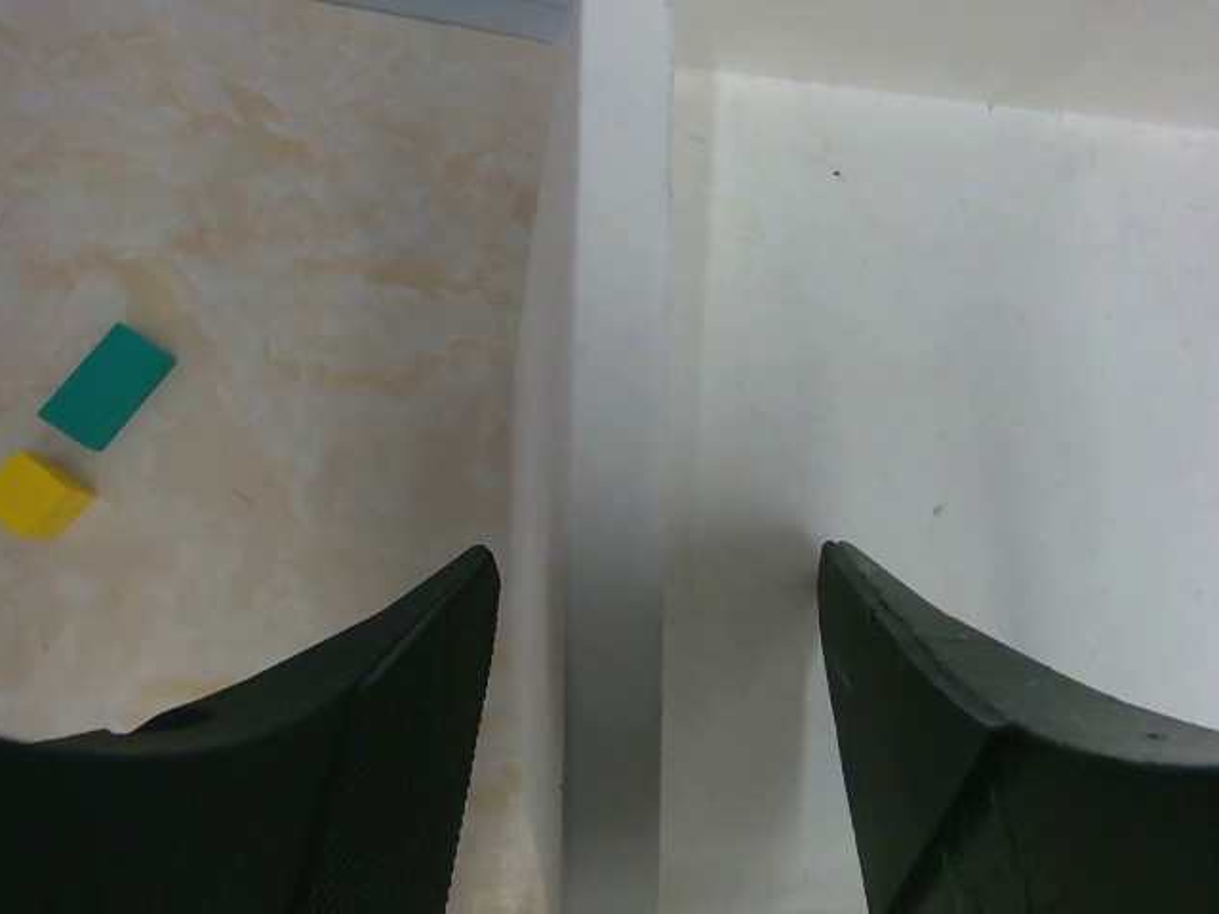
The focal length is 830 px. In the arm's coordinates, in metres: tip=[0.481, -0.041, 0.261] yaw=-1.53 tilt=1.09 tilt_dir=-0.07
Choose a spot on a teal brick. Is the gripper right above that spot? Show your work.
Teal brick: at (107, 389)
Going straight down, the gripper lands at: (657, 563)
Offset right in the picture ~ -0.191 m
Offset up in the picture ~ 0.087 m
Picture right, in the arm's axes = (cos(yaw), sin(yaw)) = (cos(-1.53), sin(-1.53)) = (0.041, -0.999)
Picture up, in the arm's axes = (-sin(yaw), cos(yaw)) = (0.999, 0.041)
Move = offset right * picture right + offset up * picture up = -0.191 * (0.041, -0.999) + 0.087 * (0.999, 0.041) = (0.079, 0.194) m
New position = tip + move = (0.481, -0.041) + (0.079, 0.194) = (0.560, 0.153) m
Distance to move = sqrt(0.079**2 + 0.194**2) = 0.209 m
Lined up (within 0.02 m)? 0.209 >= 0.02, so no
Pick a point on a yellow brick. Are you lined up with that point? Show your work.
Yellow brick: at (29, 494)
Going straight down, the gripper lands at: (657, 563)
Offset right in the picture ~ -0.208 m
Offset up in the picture ~ 0.039 m
Picture right, in the arm's axes = (cos(yaw), sin(yaw)) = (cos(-1.53), sin(-1.53)) = (0.041, -0.999)
Picture up, in the arm's axes = (-sin(yaw), cos(yaw)) = (0.999, 0.041)
Move = offset right * picture right + offset up * picture up = -0.208 * (0.041, -0.999) + 0.039 * (0.999, 0.041) = (0.030, 0.209) m
New position = tip + move = (0.481, -0.041) + (0.030, 0.209) = (0.511, 0.168) m
Distance to move = sqrt(0.030**2 + 0.209**2) = 0.211 m
Lined up (within 0.02 m)? 0.211 >= 0.02, so no
